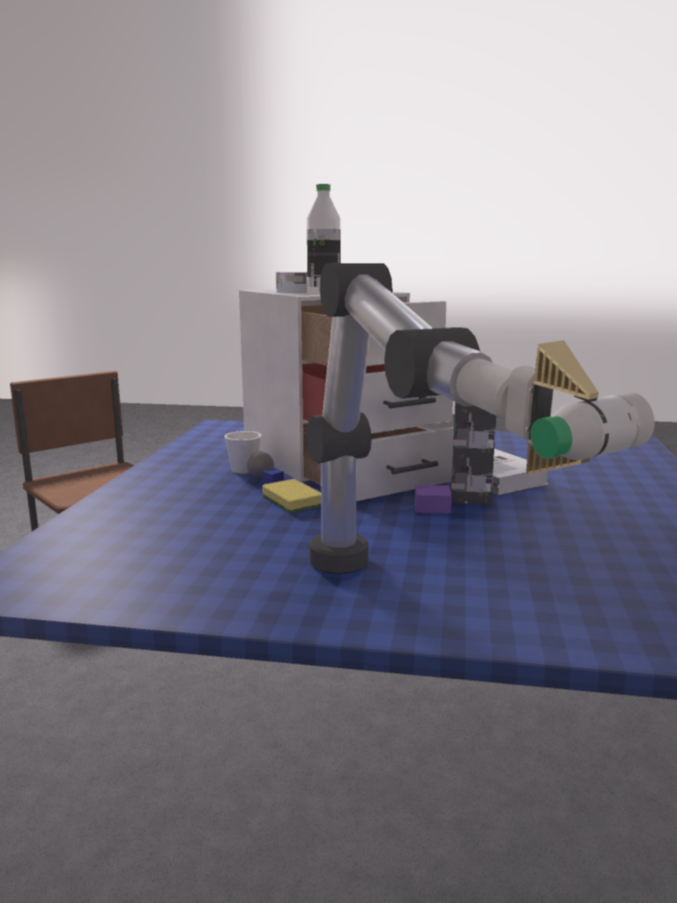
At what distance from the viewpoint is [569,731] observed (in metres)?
2.041

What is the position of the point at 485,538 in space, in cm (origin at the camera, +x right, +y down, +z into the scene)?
(24.1, 14.3, 117.2)

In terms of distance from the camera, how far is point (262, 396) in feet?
5.140

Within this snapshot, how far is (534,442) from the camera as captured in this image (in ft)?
1.756

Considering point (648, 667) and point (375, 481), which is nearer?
point (648, 667)

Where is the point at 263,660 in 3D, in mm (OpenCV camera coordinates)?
(-92, 255, 873)

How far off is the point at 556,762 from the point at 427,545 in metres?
1.124

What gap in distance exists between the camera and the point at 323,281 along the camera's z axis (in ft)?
3.029

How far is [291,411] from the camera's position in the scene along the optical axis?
1.453 metres

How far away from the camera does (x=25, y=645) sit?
249.4cm

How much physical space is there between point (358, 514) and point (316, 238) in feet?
1.809

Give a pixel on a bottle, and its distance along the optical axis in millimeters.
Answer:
[594,427], 517 millimeters

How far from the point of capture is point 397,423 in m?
1.346

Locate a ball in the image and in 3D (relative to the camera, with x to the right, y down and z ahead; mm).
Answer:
(259, 464), at (-160, 26, 1450)

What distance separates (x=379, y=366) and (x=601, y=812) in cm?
121.6

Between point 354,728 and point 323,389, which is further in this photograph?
point 354,728

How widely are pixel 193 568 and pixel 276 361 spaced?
0.559 metres

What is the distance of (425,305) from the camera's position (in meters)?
1.355

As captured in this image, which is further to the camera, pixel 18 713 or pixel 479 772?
pixel 18 713
